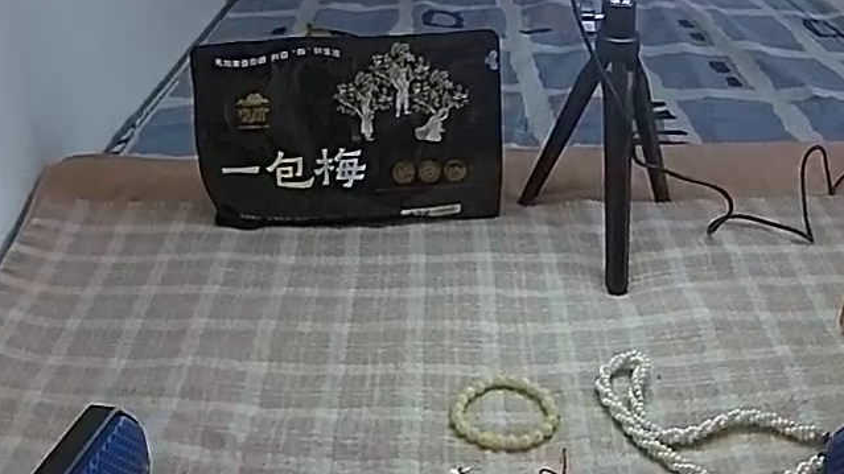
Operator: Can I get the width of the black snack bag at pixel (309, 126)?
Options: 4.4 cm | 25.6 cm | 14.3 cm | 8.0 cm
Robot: 14.3 cm
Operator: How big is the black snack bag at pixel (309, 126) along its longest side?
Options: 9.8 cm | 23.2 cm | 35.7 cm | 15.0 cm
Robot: 23.2 cm
